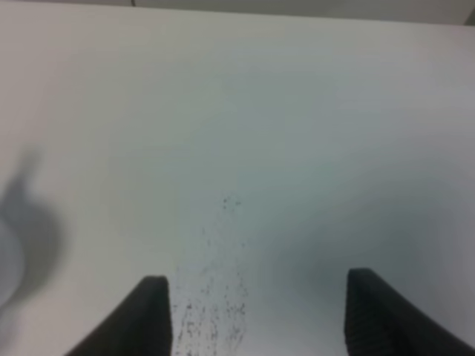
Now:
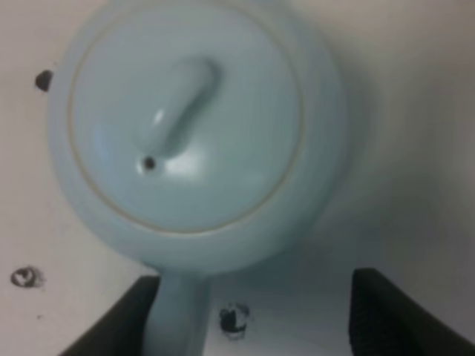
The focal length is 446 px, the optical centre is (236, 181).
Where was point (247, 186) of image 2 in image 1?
out of view
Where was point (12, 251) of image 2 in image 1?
out of view
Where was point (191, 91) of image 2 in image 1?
out of view
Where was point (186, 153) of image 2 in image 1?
out of view
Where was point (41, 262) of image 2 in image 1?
out of view
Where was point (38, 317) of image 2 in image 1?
out of view
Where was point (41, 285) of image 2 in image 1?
out of view
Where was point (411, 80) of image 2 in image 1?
[90, 228]
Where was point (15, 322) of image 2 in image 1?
out of view
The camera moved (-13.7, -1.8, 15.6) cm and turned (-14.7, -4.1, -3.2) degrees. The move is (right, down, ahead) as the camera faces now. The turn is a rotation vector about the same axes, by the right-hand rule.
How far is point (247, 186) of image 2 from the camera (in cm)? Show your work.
Match in image 1: out of view, so can't triangulate
Estimated depth ~ 8.7 cm
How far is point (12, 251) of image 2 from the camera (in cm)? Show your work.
Match in image 1: out of view, so can't triangulate
Estimated depth ~ 16.5 cm
